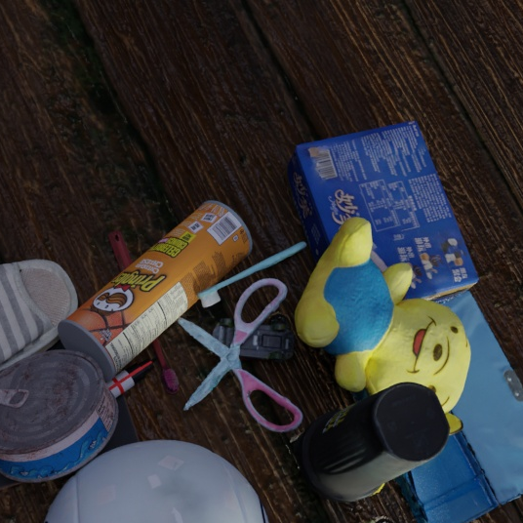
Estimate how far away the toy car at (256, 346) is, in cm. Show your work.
Edges: (212, 335), (294, 335)
Actual size across the line of sight ~ 8.8 cm
Apparent size = 294 - 212 = 82 px
Focal length ~ 900 px
Depth = focal length * actual size / apparent size = 900 * 8.8 / 82 = 96.6 cm
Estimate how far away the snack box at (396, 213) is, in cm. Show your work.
Edges: (369, 129), (426, 299)
Actual size across the line of sight ~ 20.2 cm
Apparent size = sqrt((426 - 369)**2 + (299 - 129)**2) = 179 px
Depth = focal length * actual size / apparent size = 900 * 20.2 / 179 = 101.6 cm
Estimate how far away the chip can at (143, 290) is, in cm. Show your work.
Edges: (82, 352), (237, 214)
Actual size across the line of sight ~ 21.3 cm
Apparent size = sqrt((237 - 82)**2 + (352 - 214)**2) = 208 px
Depth = focal length * actual size / apparent size = 900 * 21.3 / 208 = 92.2 cm
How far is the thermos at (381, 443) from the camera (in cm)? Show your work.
Edges: (304, 473), (445, 413)
Actual size across the line of sight ~ 14.7 cm
Apparent size = sqrt((445 - 304)**2 + (473 - 413)**2) = 153 px
Depth = focal length * actual size / apparent size = 900 * 14.7 / 153 = 86.5 cm
